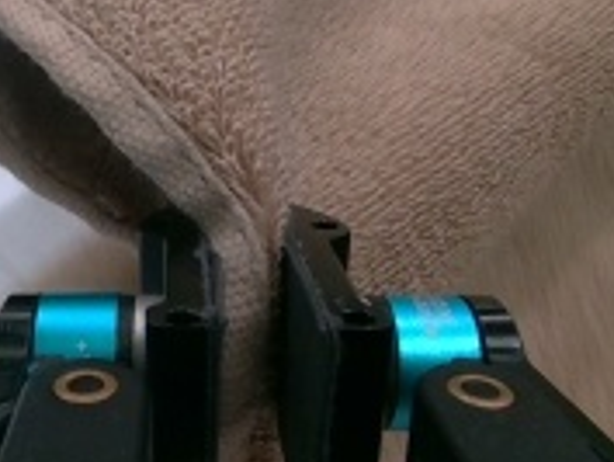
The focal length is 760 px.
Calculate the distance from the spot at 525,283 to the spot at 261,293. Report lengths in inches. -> 4.6
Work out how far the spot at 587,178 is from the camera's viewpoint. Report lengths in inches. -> 9.0
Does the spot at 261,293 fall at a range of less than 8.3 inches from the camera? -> yep
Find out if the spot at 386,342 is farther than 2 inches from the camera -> yep
